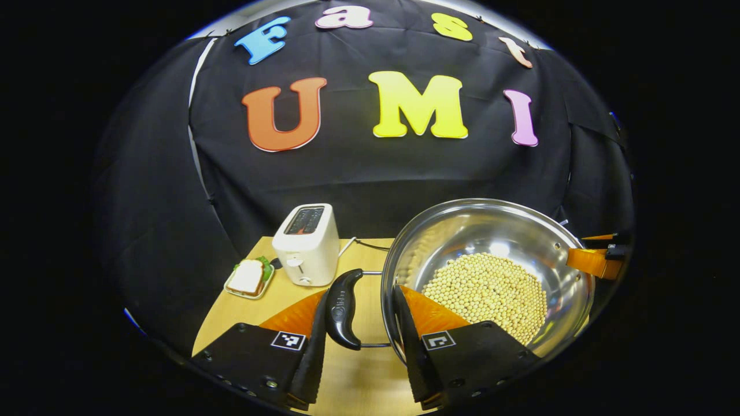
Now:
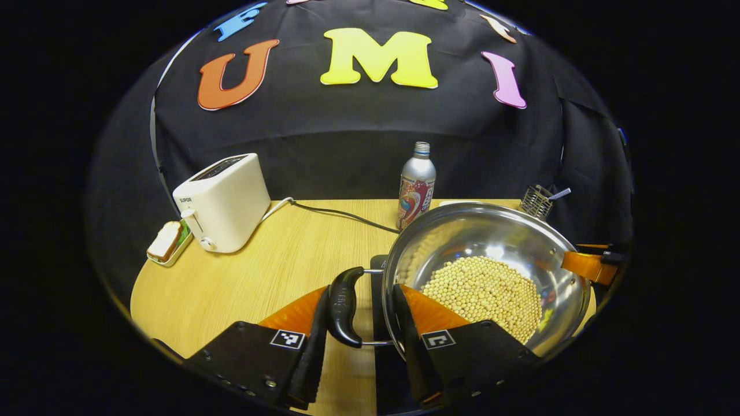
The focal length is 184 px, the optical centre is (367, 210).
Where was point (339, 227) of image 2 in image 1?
hidden
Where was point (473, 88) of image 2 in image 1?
[496, 135]
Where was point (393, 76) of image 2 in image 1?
[433, 129]
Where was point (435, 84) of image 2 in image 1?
[465, 134]
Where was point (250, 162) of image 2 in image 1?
[330, 212]
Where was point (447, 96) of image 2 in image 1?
[474, 144]
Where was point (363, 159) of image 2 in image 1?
[410, 202]
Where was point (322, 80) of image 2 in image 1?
[375, 132]
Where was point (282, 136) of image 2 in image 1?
[343, 183]
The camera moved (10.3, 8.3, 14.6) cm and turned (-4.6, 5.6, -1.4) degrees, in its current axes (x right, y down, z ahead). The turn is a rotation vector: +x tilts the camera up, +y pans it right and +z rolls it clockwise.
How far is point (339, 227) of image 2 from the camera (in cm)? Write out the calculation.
In image 1: hidden, so can't triangulate
Estimated depth ≈ 36.2 cm
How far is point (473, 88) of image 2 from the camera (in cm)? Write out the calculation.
In image 1: (496, 135)
Lens distortion: too large to triangulate
Estimated depth ≈ 38.7 cm
